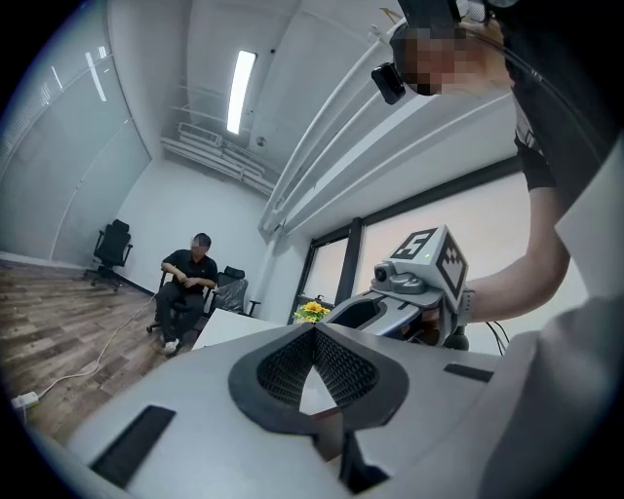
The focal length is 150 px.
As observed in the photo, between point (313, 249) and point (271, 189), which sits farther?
point (271, 189)

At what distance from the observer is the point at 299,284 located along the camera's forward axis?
6.794 feet

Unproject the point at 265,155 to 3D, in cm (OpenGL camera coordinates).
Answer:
(-95.6, 196.5, -265.3)

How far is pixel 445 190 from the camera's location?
0.736 metres

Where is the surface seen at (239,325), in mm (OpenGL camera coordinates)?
(-324, -333, -577)

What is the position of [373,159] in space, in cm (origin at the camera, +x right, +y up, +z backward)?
(49.2, 72.9, -101.4)

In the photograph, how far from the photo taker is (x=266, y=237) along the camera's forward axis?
10.410ft

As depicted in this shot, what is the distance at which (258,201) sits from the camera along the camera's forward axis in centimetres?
317.8

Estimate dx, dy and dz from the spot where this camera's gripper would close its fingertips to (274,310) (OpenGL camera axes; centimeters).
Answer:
(-54.7, -80.7, -188.1)

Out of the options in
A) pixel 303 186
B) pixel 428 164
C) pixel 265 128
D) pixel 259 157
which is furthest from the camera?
pixel 259 157

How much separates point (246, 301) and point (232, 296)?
53.6 centimetres

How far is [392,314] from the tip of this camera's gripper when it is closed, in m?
0.065

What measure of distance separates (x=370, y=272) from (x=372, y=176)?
0.755m

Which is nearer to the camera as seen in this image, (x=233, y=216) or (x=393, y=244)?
(x=393, y=244)

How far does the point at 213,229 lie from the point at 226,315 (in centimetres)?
258.7

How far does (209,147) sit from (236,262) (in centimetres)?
234.0

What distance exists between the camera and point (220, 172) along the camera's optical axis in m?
2.517

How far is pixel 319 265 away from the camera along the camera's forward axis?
193.3cm

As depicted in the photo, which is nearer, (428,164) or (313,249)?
(428,164)

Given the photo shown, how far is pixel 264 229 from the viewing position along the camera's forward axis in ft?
10.379

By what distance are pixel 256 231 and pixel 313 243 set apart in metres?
1.523

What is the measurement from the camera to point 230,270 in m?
2.275

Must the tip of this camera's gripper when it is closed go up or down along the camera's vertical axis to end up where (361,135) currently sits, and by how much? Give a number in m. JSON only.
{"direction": "up", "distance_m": 0.842}

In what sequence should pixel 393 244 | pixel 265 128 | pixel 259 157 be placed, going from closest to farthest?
pixel 393 244 → pixel 265 128 → pixel 259 157

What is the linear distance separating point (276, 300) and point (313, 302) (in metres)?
1.415

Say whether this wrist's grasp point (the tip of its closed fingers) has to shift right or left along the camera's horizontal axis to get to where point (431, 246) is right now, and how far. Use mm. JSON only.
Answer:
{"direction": "right", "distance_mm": 106}

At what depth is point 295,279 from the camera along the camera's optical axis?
82.41 inches
